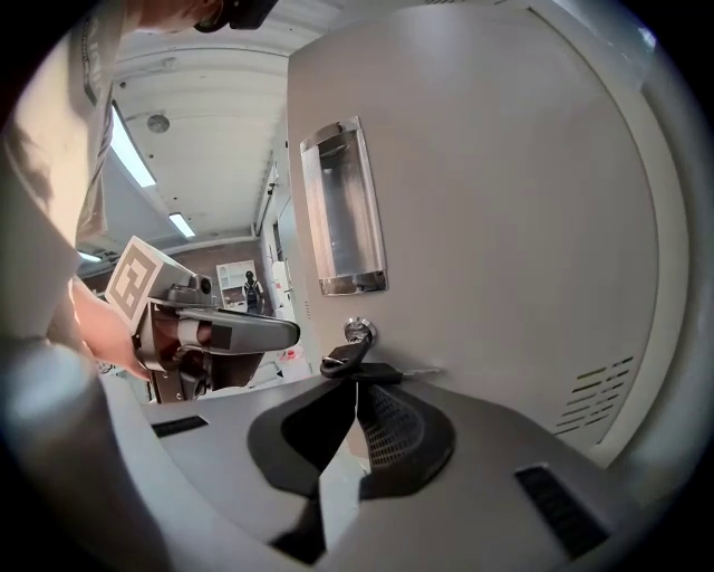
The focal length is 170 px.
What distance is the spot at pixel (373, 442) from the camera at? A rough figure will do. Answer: 0.08 m
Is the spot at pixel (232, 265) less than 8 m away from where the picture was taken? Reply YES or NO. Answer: YES
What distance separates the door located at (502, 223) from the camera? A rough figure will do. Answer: 0.11 m
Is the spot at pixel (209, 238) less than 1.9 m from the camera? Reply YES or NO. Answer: NO
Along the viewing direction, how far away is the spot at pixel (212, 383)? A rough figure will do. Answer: 0.14 m
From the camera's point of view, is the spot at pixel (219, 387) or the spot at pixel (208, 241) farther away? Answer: the spot at pixel (208, 241)
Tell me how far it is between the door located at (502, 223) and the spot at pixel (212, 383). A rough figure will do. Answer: 0.33 m
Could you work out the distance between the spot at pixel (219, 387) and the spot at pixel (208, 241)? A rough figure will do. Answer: 5.01 m
